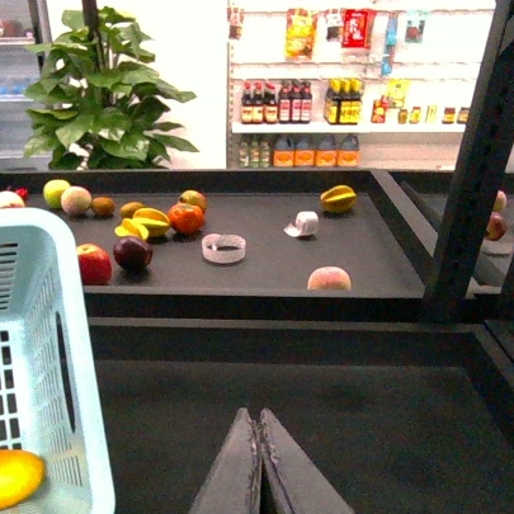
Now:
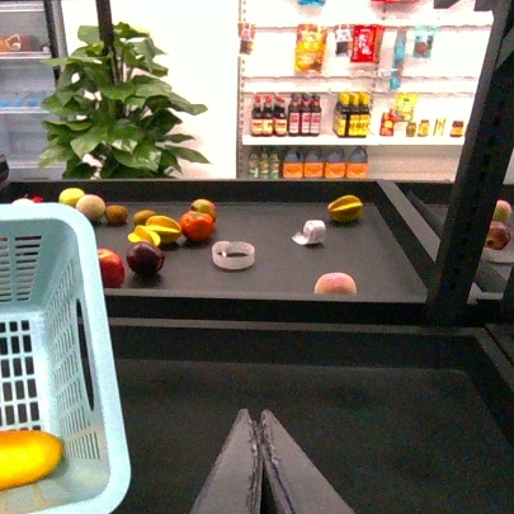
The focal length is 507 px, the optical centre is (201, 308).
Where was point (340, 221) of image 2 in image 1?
[333, 212]
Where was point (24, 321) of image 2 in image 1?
[3, 332]
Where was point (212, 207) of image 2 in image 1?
[201, 198]
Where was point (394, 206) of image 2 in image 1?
[388, 196]
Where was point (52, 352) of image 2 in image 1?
[33, 364]
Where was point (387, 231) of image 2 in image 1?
[381, 222]
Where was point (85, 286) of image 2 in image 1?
[65, 296]
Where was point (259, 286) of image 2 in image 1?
[251, 280]
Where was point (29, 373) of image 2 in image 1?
[9, 387]
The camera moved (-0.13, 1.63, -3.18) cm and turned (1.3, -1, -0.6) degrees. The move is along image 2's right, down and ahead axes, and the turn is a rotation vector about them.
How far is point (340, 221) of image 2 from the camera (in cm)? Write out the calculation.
In image 1: (333, 212)
Lens distortion: small
Without the rotation = (333, 212) rotated by (-1.3, 1, 0.6) degrees = (343, 225)
Parallax in y = 225 − 221 = 4 px, too small to triangulate
Depth ≈ 141.4 cm
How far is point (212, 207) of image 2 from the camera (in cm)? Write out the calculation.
In image 1: (201, 198)
Lens distortion: small
Without the rotation = (201, 198) rotated by (-1.3, 1, 0.6) degrees = (211, 210)
Parallax in y = 210 − 207 = 3 px, too small to triangulate
Depth ≈ 141.5 cm
